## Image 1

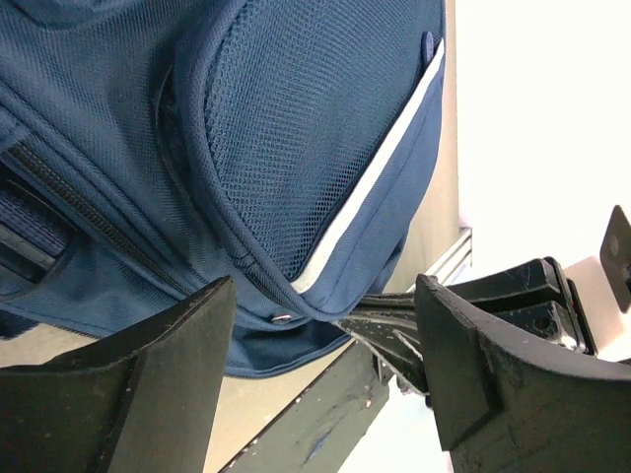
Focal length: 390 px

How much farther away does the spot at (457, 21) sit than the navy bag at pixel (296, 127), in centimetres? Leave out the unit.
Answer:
47.6
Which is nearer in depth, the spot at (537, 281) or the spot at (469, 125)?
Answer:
spot at (537, 281)
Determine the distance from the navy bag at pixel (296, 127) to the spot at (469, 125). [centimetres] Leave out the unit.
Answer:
61.4
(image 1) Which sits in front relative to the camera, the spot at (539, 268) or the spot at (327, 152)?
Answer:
spot at (327, 152)
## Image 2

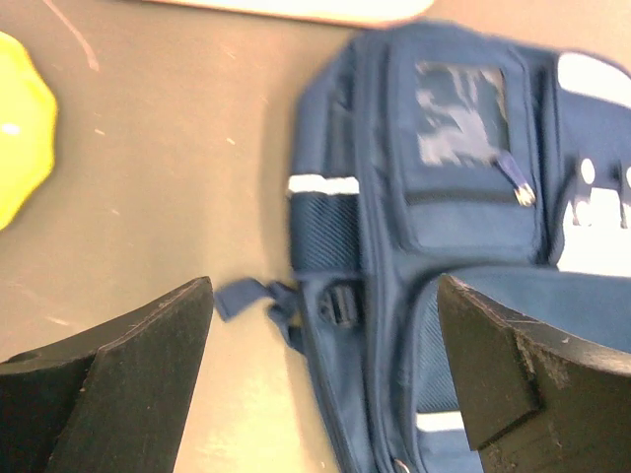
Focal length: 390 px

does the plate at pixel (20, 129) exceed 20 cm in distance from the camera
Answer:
yes
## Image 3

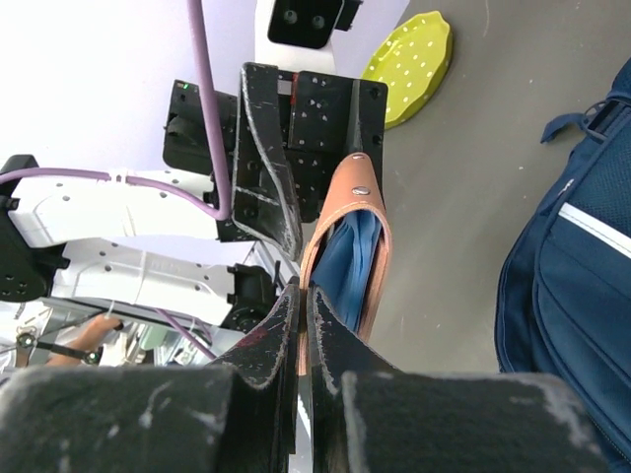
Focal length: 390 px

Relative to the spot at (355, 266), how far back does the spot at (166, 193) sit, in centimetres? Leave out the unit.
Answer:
21.1
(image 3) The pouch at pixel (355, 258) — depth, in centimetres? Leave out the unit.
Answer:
14.8
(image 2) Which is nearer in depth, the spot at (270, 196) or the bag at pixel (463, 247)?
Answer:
bag at pixel (463, 247)
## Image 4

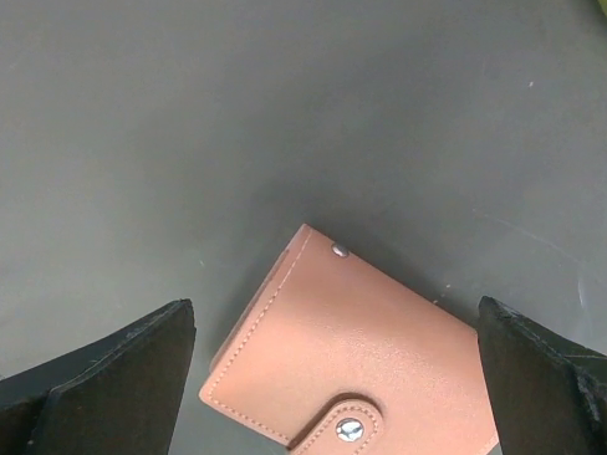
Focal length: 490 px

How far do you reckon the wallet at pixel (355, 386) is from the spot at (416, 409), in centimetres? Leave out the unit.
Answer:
2.4
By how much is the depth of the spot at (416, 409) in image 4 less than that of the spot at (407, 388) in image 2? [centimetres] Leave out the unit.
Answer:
8.1
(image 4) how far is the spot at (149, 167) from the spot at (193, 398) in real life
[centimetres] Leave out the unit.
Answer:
9.5
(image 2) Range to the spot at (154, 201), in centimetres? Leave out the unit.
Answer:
31.6
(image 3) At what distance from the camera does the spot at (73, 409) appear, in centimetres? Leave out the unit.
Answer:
3.2
